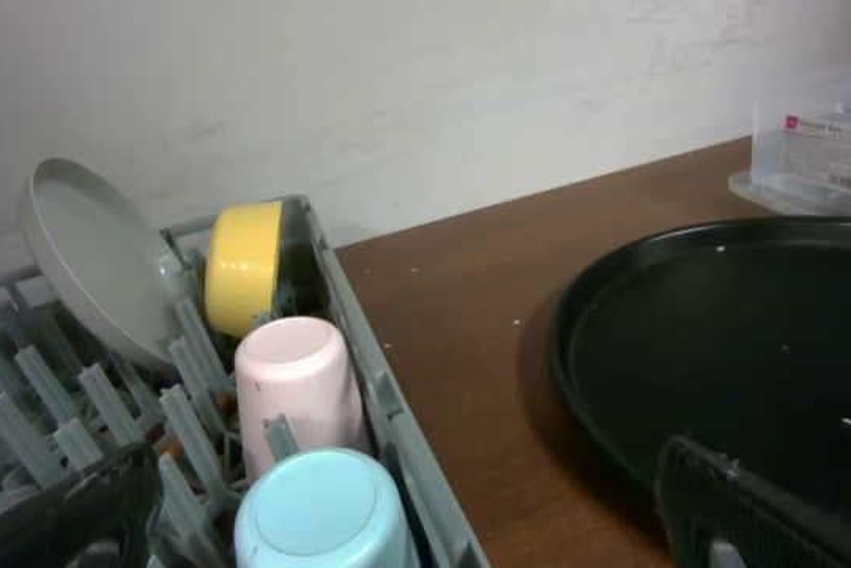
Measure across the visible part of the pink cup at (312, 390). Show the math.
True span ≈ 5.9 cm
Endpoints: (240, 406), (355, 381)
Span in the image = √((355 - 240)² + (406 - 381)²) = 118 px
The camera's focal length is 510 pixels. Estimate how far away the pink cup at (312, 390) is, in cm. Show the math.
Depth = focal length · true span / span in the image = 510 · 5.9 / 118 = 25.5 cm
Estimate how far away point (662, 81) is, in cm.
65.0
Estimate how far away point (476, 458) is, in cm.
31.4
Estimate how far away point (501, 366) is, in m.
0.385
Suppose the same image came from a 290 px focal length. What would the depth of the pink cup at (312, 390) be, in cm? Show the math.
Depth = focal length · true span / span in the image = 290 · 5.9 / 118 = 14.5 cm
